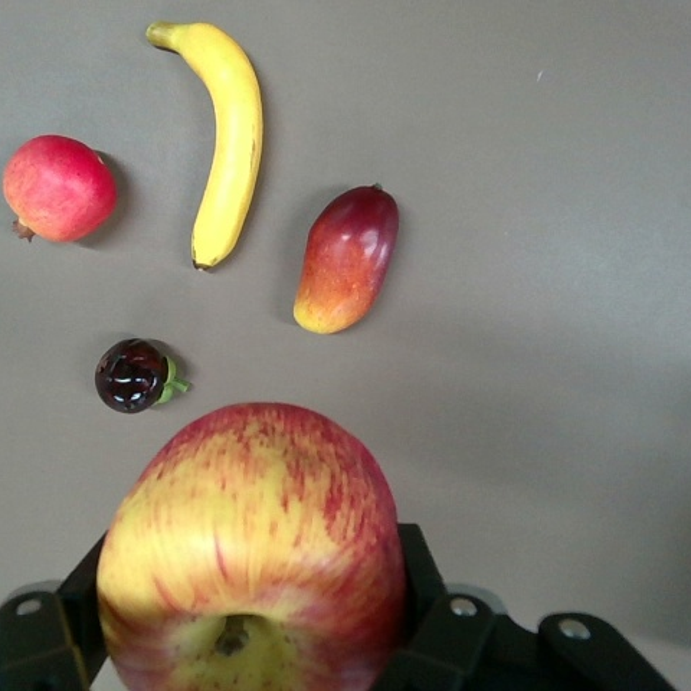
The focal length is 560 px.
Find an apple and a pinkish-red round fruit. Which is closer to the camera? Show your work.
Apple: pixel (252, 567), depth ≈ 10.5 cm
Pinkish-red round fruit: pixel (59, 186), depth ≈ 40.6 cm
Depths: 10.5 < 40.6
Answer: apple
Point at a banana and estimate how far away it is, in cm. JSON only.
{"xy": [210, 51], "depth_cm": 41.4}
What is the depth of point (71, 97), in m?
0.453
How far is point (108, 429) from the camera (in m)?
0.513
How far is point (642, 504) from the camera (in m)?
0.511
